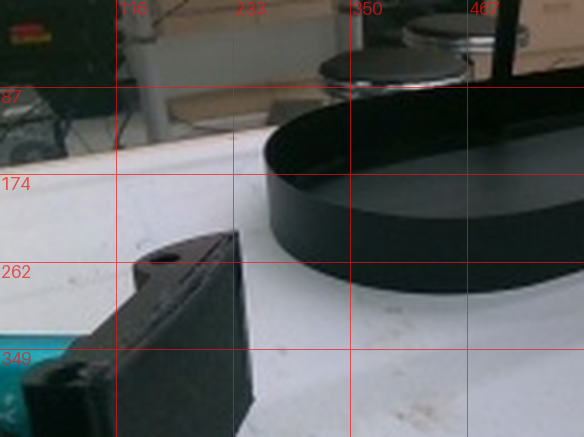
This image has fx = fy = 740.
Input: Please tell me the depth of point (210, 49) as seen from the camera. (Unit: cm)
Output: 213 centimeters.
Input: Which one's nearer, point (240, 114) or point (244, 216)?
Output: The closer one is point (244, 216).
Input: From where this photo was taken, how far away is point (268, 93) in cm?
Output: The depth is 209 centimeters.
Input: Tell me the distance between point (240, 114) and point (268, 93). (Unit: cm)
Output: Estimated: 9 centimeters.
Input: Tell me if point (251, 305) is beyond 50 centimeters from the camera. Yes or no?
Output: No.
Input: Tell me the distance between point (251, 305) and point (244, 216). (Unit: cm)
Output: 10 centimeters
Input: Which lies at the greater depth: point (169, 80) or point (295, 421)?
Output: Point (169, 80) is farther.
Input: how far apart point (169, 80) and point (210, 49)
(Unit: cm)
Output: approx 14 centimeters
